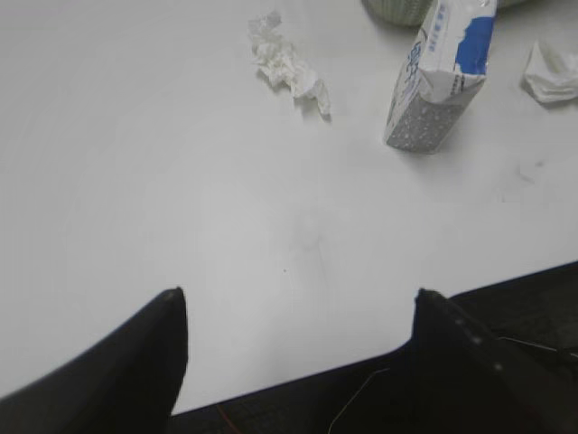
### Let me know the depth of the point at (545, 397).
7.0cm

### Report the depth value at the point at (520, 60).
37.8cm

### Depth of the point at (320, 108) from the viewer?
35.4cm

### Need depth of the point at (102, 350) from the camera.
8.6cm

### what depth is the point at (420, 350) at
11.1cm

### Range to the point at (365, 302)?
31.5cm

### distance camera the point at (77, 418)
6.5cm

